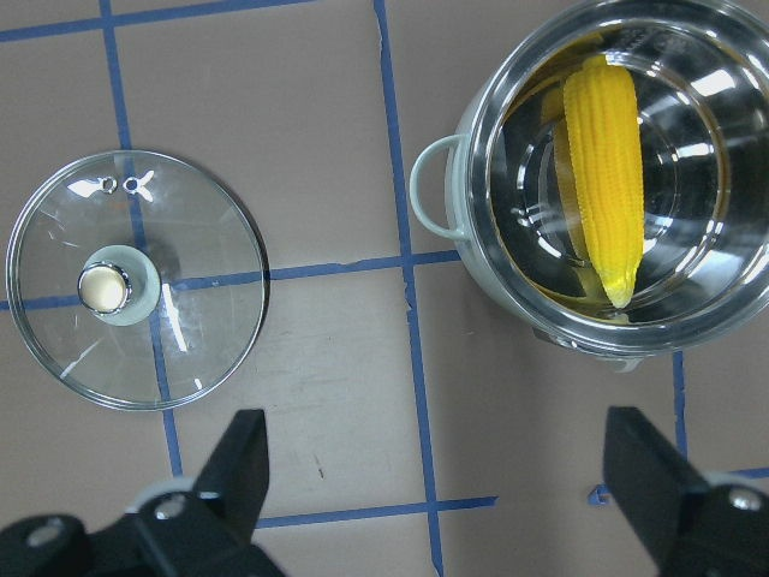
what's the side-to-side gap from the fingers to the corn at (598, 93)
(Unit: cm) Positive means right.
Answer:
13.2
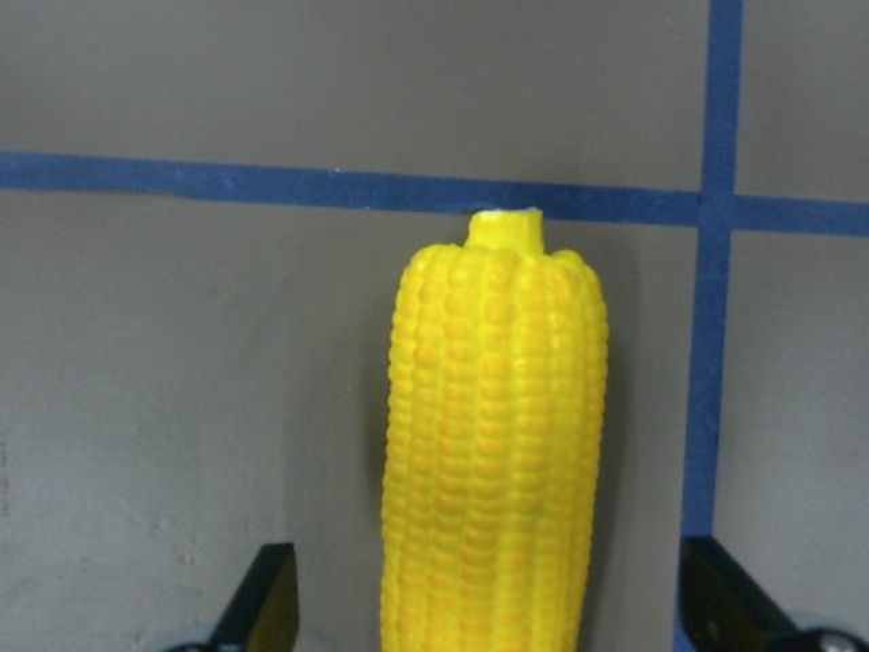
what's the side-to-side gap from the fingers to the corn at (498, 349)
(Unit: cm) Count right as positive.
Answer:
0.1
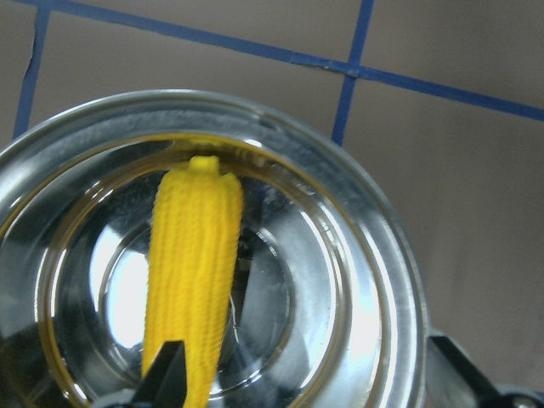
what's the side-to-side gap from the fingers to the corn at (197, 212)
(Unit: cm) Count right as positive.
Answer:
-5.6
